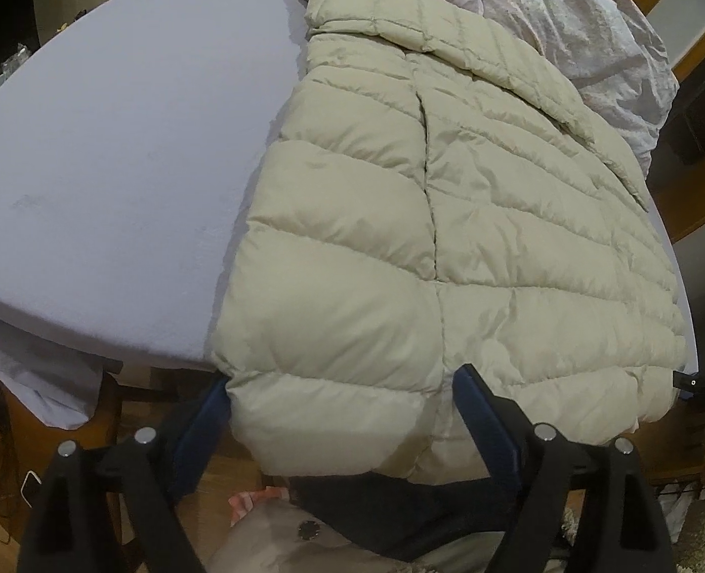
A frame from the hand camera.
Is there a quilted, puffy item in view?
Yes, a quilted, puffy item is in view.
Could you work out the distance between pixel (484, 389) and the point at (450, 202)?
88 millimetres
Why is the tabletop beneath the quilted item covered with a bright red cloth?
The cloth covering the tabletop is not bright red; it is a pale lavender-grey.
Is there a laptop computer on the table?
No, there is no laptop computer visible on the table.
